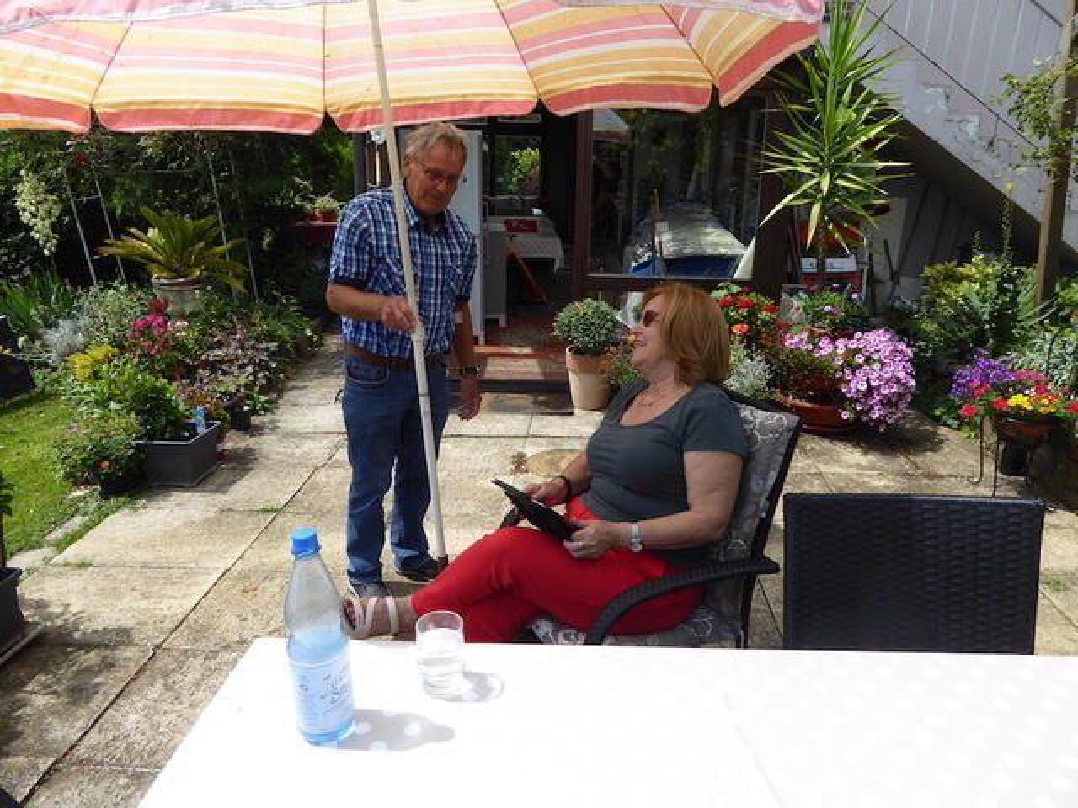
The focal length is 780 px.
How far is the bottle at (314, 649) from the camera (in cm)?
107.9
